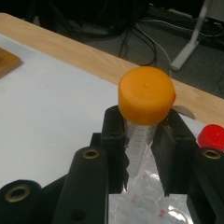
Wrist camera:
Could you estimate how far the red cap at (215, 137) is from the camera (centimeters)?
14.0 centimeters
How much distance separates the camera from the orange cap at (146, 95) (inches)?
2.4 inches
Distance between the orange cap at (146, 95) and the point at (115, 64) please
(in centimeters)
37.8 centimeters
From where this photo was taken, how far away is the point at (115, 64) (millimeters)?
427 millimeters
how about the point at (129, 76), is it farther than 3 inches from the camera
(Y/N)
N
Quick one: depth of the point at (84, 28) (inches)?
62.4 inches
